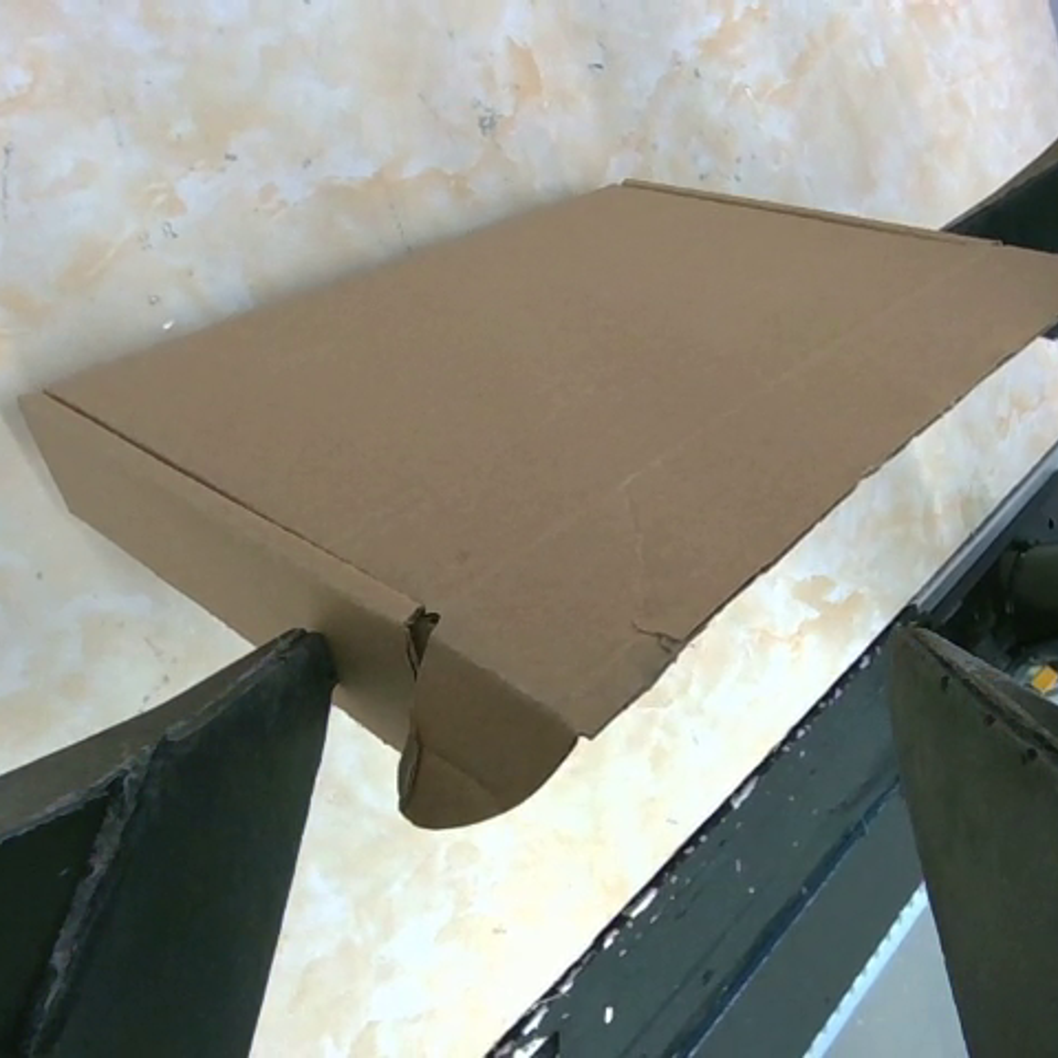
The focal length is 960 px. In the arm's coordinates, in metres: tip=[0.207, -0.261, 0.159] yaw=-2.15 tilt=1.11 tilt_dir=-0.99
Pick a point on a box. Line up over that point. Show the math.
Box: at (472, 463)
Going straight down, the gripper lands at: (273, 639)
Offset right in the image ≈ -0.012 m, ignoring height (the point only appears right of the landing spot because of the viewpoint)
Offset up in the image ≈ 0.031 m
Image right, in the arm's axes = (cos(yaw), sin(yaw)) = (cos(-2.15), sin(-2.15)) = (-0.547, -0.837)
Image up, in the arm's axes = (-sin(yaw), cos(yaw)) = (0.837, -0.547)
Move = offset right · image right + offset up · image up = -0.012 · (-0.547, -0.837) + 0.031 · (0.837, -0.547) = (0.033, -0.007) m
New position = tip + move = (0.207, -0.261) + (0.033, -0.007) = (0.240, -0.268) m
Distance to move = √(0.033² + (-0.007)²) = 0.034 m
Lined up before the move (within 0.02 m)? 0.034 ≥ 0.02, so no
